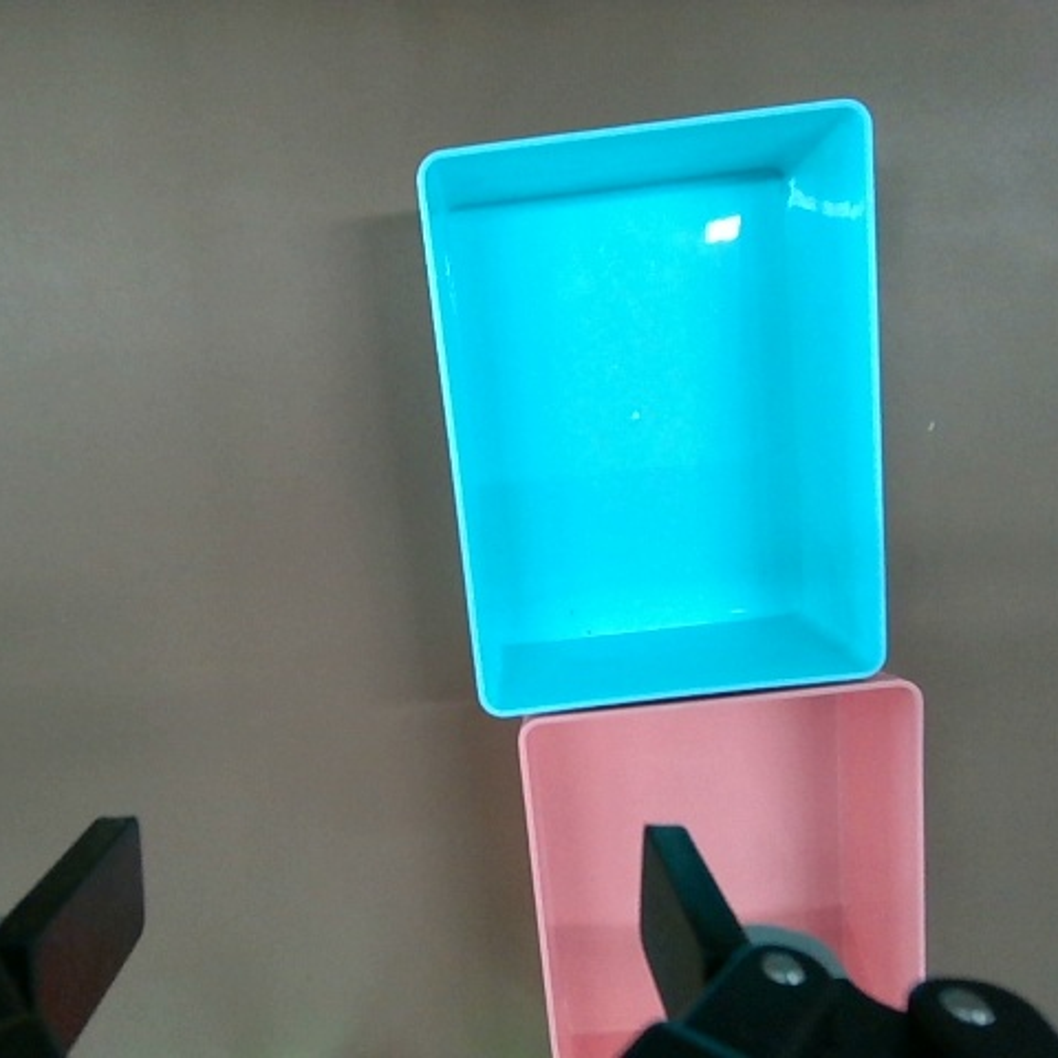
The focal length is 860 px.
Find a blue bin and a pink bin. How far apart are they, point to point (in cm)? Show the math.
Blue bin: at (653, 292), depth ~ 56.2 cm
Pink bin: at (794, 783), depth ~ 60.8 cm
Gap across the image ~ 35.7 cm
Depth gap = 60.8 - 56.2 = 4.6 cm
Total distance = sqrt(gap across the image**2 + depth gap**2) = sqrt(35.7**2 + 4.6**2) = 36.0 cm
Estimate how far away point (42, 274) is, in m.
0.568
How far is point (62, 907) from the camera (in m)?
0.120
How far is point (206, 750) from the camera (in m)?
0.618
